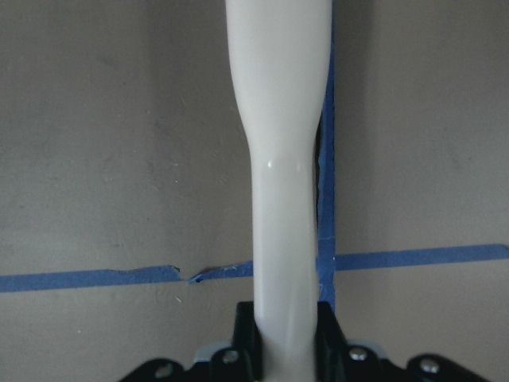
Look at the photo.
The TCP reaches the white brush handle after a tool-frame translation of 0.1 inches to the left, 4.7 inches up and 0.4 inches back.
